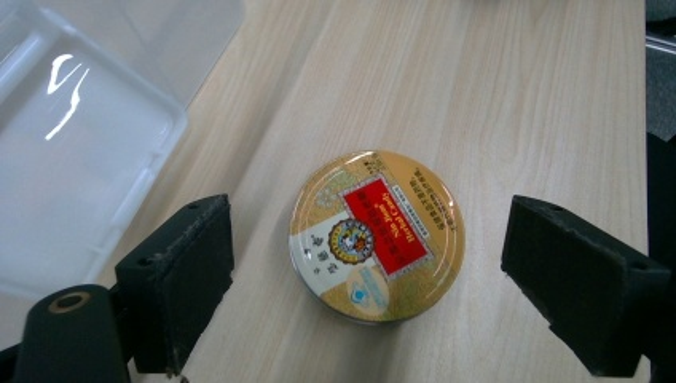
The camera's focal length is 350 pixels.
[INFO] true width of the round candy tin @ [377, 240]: 6.8 cm.
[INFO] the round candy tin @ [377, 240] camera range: 13.6 cm.
